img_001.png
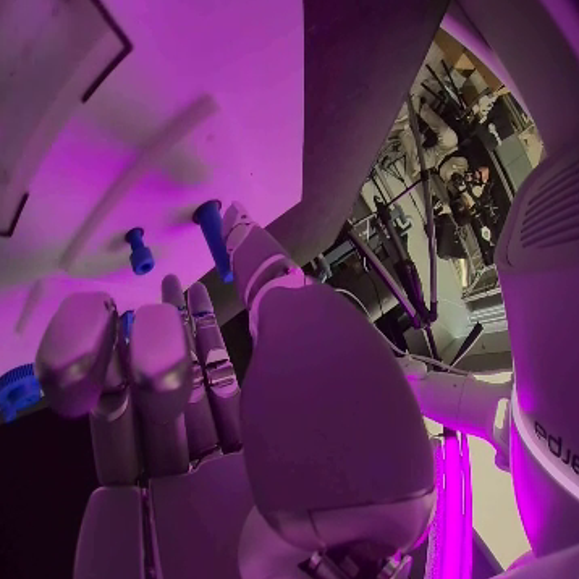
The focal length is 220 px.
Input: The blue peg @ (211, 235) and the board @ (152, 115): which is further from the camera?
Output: The blue peg.
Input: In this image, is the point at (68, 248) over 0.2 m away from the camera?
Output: No.
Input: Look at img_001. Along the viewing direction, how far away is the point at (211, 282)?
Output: ~0.287 m.
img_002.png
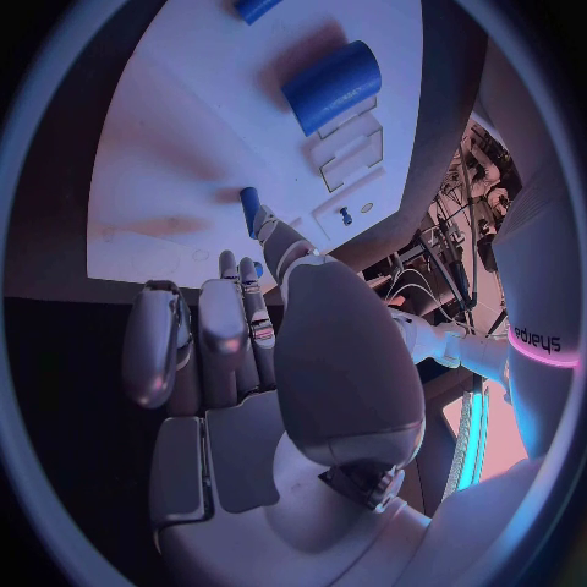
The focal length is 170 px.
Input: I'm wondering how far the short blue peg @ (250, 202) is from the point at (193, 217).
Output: ~0.068 m.
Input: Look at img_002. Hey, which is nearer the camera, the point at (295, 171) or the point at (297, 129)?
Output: The point at (297, 129).
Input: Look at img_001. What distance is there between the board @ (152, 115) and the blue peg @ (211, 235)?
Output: ~0.070 m.
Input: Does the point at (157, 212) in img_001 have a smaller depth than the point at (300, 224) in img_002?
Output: Yes.
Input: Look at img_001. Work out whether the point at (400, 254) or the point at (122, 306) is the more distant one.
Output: The point at (400, 254).
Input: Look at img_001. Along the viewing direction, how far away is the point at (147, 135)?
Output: ~0.073 m.
